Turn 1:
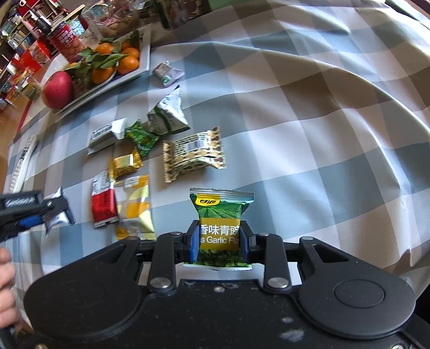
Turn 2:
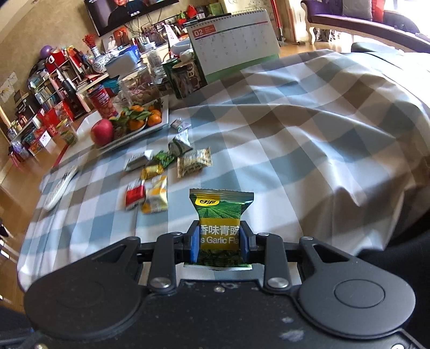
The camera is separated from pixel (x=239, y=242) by 123 mm.
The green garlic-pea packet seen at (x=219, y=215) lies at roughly 135 mm from the camera.
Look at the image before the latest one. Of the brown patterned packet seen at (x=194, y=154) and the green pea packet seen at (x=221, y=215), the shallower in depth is the green pea packet.
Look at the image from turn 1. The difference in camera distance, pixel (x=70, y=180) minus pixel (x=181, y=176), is 37 mm.
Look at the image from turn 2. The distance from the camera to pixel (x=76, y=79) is 2036 mm.
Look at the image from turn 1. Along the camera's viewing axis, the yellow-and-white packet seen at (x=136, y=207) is 204 mm out.
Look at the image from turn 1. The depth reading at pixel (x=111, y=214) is 210 mm.
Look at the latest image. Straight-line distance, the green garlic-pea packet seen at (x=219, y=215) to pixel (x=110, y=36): 3043 mm.
